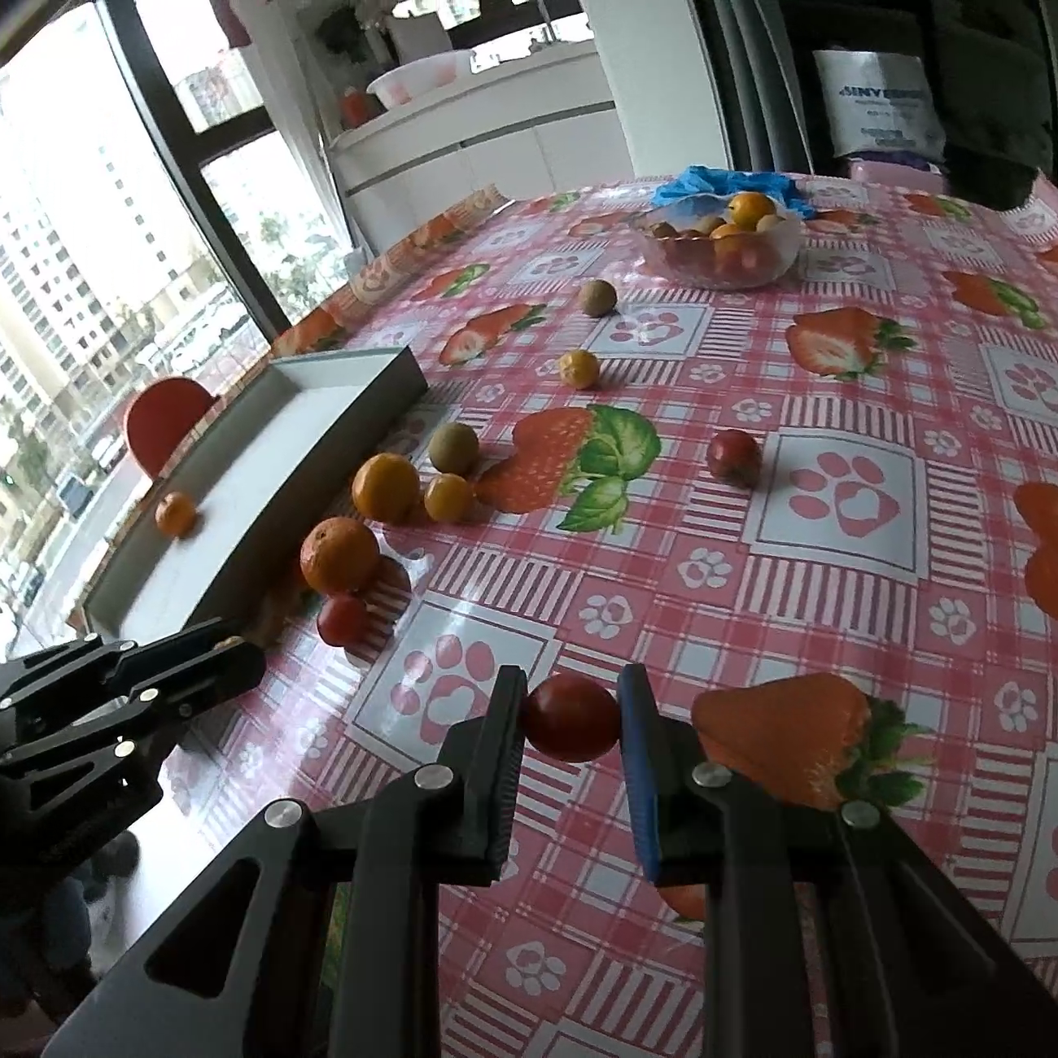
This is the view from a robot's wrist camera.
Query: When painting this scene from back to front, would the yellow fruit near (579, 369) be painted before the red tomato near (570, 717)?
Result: yes
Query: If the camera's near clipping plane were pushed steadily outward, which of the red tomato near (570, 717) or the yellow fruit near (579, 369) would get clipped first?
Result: the red tomato
